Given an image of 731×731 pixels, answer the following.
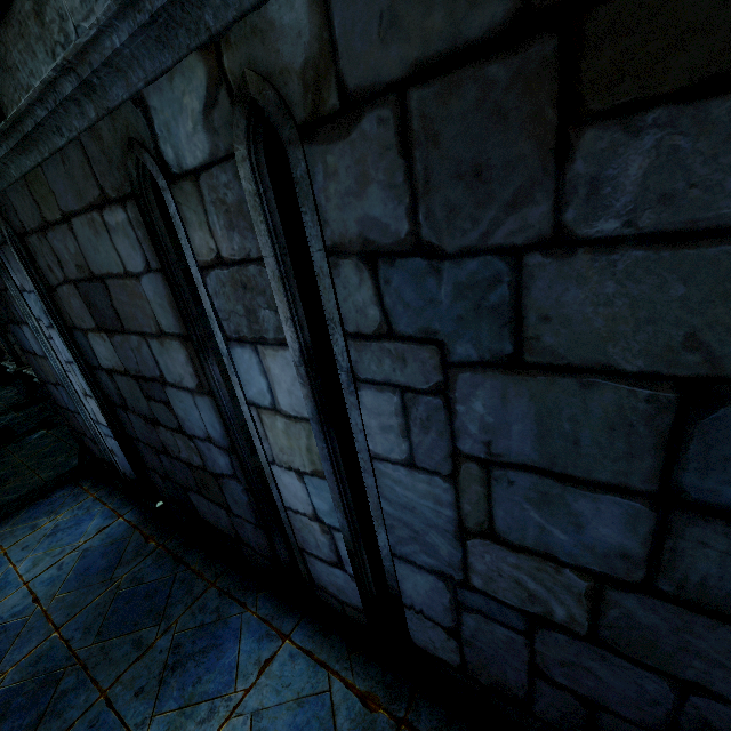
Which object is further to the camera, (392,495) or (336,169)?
(392,495)

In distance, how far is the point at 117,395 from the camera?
12.9 feet

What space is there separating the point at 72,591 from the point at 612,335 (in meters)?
5.50

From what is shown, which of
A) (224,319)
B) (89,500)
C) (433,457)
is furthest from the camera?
(89,500)

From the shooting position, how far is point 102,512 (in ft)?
16.8

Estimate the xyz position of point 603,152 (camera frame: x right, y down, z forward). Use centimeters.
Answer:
(60, -54, 92)

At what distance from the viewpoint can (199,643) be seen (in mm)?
3217

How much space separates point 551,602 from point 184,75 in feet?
9.34

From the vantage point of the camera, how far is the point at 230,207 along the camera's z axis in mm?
1747

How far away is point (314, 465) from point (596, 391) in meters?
1.66

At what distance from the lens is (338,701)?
2.65 meters

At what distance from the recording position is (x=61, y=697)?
302 centimetres

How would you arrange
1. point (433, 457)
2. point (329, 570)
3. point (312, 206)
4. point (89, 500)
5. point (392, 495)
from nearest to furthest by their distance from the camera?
point (312, 206) → point (433, 457) → point (392, 495) → point (329, 570) → point (89, 500)

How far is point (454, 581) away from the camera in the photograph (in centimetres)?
206

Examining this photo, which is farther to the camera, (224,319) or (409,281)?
(224,319)

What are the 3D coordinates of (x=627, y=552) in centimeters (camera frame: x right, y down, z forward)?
(98, 70, 137)

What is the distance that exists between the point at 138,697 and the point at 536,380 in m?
3.90

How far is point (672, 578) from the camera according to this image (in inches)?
51.6

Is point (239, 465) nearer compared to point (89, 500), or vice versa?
point (239, 465)

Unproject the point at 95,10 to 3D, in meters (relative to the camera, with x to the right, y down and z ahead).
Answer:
(-1.09, -1.43, 1.47)

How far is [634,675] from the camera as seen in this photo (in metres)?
1.60

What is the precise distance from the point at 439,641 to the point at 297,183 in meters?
2.81

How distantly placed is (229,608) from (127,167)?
3.70 metres
